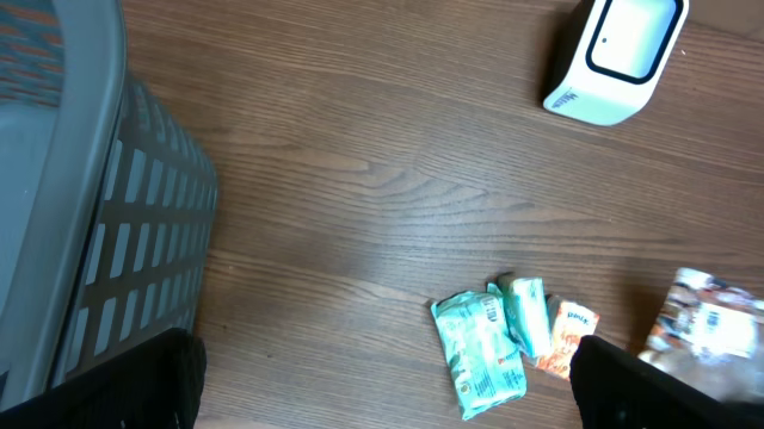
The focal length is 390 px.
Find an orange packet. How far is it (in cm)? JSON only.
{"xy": [574, 319], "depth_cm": 39.5}
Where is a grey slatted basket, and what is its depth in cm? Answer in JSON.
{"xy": [128, 148], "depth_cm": 17.1}
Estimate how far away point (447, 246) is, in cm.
41.4
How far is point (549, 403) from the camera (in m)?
0.421
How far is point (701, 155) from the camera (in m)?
0.449
